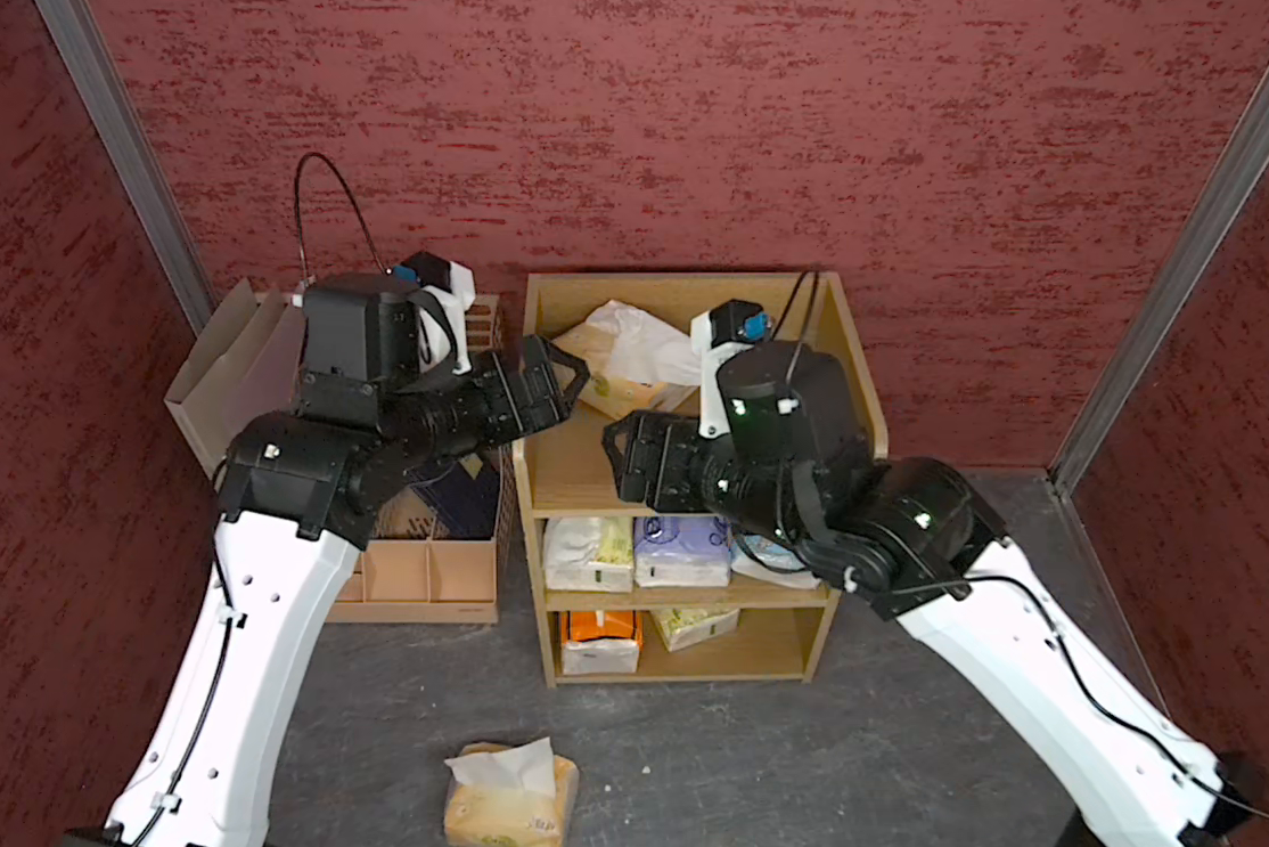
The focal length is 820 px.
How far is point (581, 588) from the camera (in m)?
0.869
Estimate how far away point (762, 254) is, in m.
0.994
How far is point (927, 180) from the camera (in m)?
0.927
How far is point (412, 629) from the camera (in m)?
1.055
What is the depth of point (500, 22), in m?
0.799
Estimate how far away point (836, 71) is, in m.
0.839
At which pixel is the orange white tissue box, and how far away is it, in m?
(597, 643), 0.945 m
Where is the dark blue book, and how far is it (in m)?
(461, 510), 1.064 m
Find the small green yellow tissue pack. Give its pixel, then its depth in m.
(705, 624), 0.989 m
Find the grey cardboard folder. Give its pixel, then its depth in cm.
(190, 401), 86.9 cm
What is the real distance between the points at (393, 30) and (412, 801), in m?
0.797
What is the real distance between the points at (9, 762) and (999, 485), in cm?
124.0
